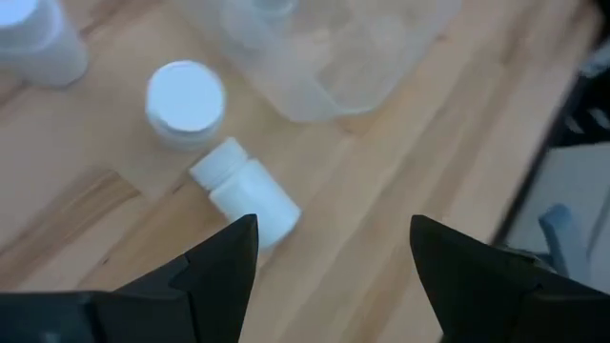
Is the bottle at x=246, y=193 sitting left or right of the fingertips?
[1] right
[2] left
2
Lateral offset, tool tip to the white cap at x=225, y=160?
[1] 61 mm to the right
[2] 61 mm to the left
2
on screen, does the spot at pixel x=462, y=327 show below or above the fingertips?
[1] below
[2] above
1
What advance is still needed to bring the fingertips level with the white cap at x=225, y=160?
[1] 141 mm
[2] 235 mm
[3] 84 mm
3
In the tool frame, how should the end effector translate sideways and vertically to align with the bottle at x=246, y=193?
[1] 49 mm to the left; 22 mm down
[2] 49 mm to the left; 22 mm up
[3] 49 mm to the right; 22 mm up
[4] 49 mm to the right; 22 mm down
1
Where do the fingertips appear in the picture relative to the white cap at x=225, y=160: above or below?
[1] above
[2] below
2
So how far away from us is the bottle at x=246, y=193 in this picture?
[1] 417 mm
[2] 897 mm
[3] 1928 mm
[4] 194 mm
4
